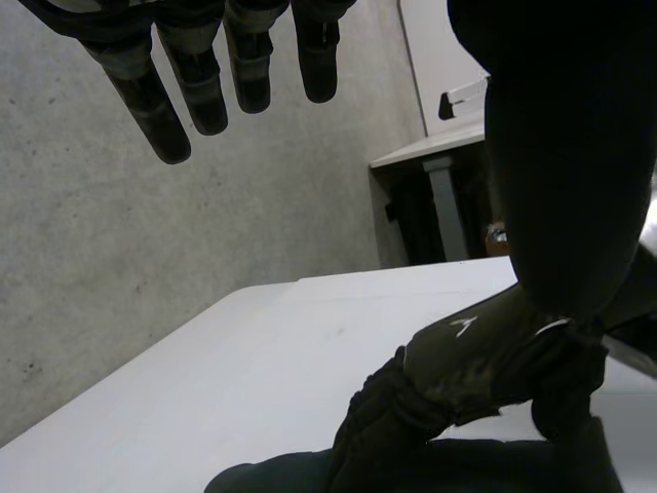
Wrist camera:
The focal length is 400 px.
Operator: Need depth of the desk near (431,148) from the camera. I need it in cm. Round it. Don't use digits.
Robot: one hundred seventy-one centimetres
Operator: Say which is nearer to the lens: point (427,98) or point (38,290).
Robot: point (38,290)
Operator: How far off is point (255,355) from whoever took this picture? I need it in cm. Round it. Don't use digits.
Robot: fifty-seven centimetres
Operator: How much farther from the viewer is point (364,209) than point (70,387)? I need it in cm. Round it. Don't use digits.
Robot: one hundred five centimetres
